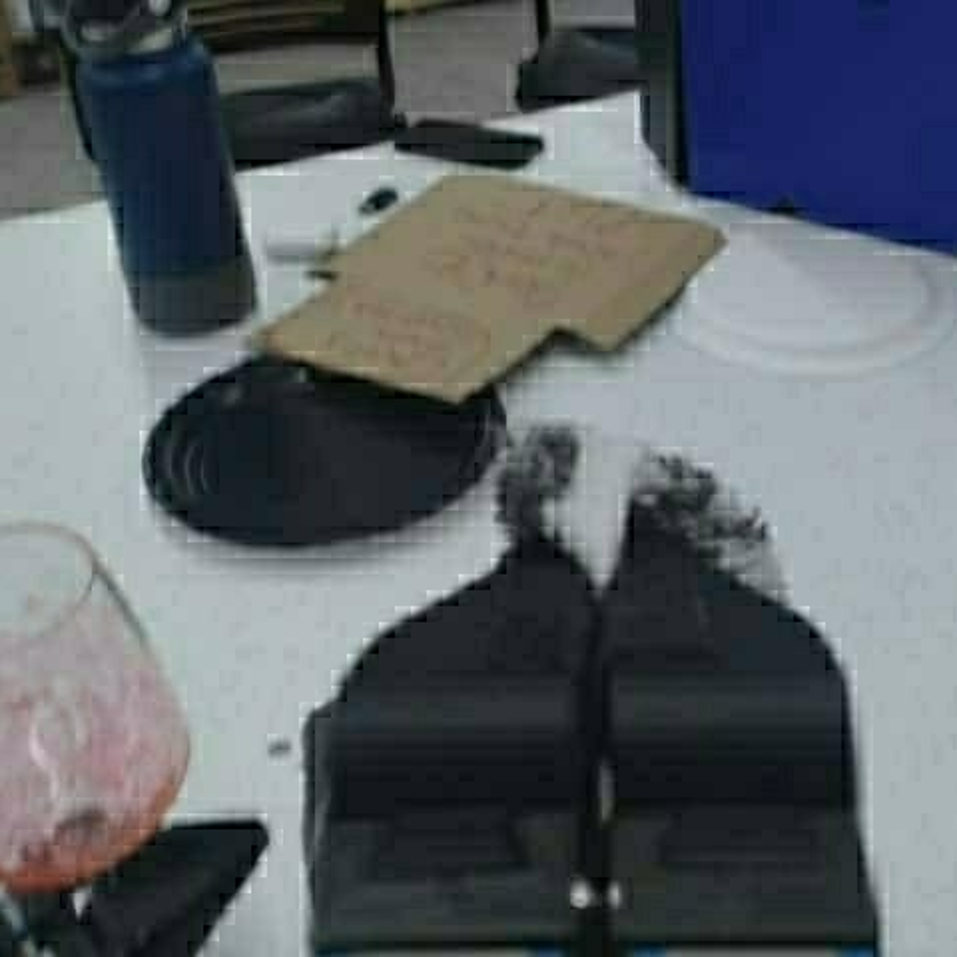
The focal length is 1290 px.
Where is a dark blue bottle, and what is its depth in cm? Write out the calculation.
Location: (144, 74)
Opposite edges: (101, 174), (226, 149)
Size in pixels = sqrt((226 - 101)^2 + (174 - 149)^2) = 127 px
Physical size: about 8.0 cm
Depth = focal length * physical size / size in pixels = 1290 * 8.0 / 127 = 81.3 cm
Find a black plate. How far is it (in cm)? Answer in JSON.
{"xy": [280, 453], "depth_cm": 78.3}
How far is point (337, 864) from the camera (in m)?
0.097
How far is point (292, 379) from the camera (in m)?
0.844
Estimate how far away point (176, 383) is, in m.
0.850
